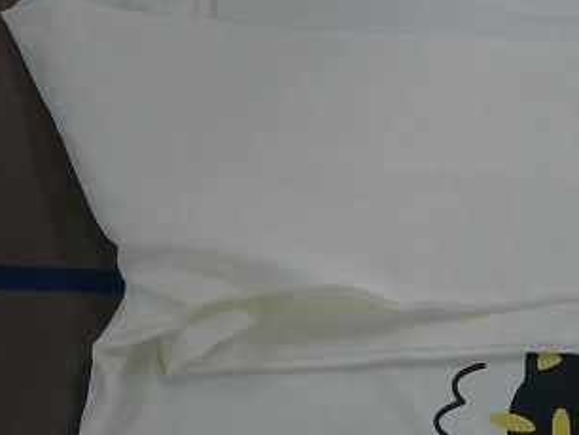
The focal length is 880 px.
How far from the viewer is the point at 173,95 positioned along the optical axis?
1.342 feet

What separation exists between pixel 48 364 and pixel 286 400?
0.324 feet

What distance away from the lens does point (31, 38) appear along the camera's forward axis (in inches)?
16.03

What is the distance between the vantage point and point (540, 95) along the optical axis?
0.44 meters

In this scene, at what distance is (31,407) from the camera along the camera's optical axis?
0.36m

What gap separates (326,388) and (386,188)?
0.319 feet

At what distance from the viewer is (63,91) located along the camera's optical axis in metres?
0.40

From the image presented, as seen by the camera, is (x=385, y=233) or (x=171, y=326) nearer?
(x=171, y=326)

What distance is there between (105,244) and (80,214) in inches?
0.68

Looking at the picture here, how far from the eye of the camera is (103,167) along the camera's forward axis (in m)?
0.39

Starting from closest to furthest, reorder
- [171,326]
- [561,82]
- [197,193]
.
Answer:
1. [171,326]
2. [197,193]
3. [561,82]

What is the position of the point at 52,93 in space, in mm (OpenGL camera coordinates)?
(-103, 53, -401)

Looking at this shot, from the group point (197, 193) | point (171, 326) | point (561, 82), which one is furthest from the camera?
point (561, 82)

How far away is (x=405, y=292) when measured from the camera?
38.9 centimetres

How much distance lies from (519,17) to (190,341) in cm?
23.5

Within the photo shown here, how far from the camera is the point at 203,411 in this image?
36.8 centimetres

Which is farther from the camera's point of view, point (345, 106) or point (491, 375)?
point (345, 106)

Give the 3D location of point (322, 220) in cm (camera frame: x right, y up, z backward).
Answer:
(1.5, -0.1, -39.7)

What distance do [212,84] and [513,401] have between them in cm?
19.9

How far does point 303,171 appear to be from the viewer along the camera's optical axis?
405 mm

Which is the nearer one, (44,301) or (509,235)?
(44,301)

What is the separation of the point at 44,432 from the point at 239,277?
10.0 centimetres

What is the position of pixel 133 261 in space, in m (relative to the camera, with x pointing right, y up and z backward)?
(-0.065, -0.019, -0.375)
